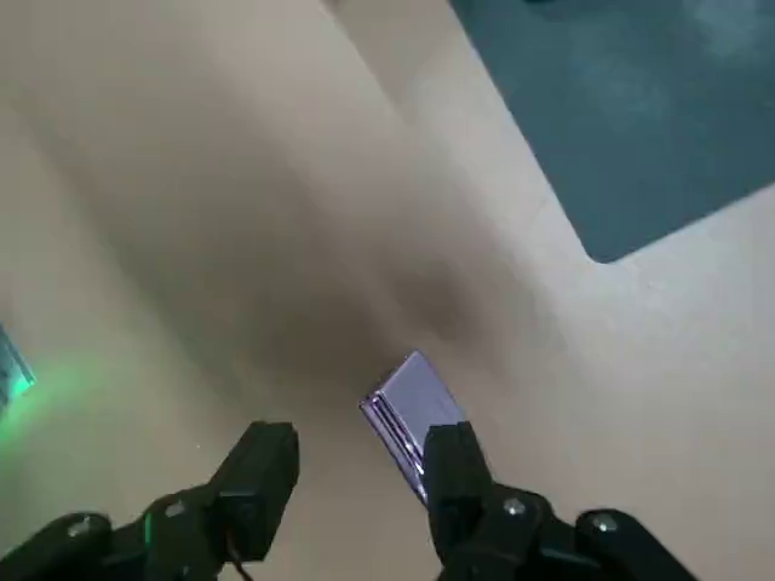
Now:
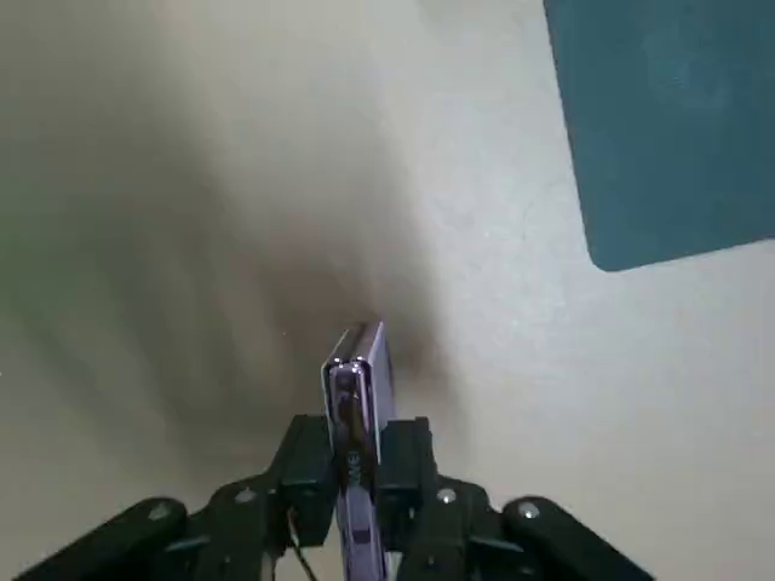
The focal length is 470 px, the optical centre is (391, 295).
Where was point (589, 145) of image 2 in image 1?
[559, 169]
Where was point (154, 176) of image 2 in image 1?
[257, 285]
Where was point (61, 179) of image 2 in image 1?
[202, 304]
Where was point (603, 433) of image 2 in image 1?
[645, 393]
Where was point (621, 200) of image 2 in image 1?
[600, 202]
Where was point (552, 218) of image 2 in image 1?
[547, 233]
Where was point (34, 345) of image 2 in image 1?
[214, 419]
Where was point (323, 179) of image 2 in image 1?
[369, 254]
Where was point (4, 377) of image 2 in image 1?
[202, 444]
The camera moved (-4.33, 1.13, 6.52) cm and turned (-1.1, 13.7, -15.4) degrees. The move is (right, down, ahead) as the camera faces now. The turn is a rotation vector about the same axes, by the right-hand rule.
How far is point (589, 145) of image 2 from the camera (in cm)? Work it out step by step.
Same point in image 1: (559, 169)
Lens distortion: small
Corrected for the turn = (559, 169) rotated by (1.1, -13.7, 15.4) degrees = (468, 199)
Shift in x = 468 - 589 = -121 px
Pixels from centre = 468 - 391 = 77 px
Depth = (focal length * move right - pixels from centre * move ahead) / shift = (470 * (-4.33) - 77 * 6.52) / (-121) = (-2035.1 - 502.04) / (-121) = -2537.14 / (-121) = 21.0 cm
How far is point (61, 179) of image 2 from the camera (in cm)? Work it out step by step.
Same point in image 1: (202, 304)
Lens distortion: small
Corrected for the turn = (202, 304) rotated by (1.1, -13.7, 15.4) degrees = (62, 222)
Shift in y = 222 - 179 = 43 px
Pixels from centre = 222 - 295 = -73 px
Depth = (focal length * move down - pixels from centre * move ahead) / shift = (470 * 1.13 - (-73) * 6.52) / 43 = (531.1 - (-475.96)) / 43 = 1007.06 / 43 = 23.4 cm
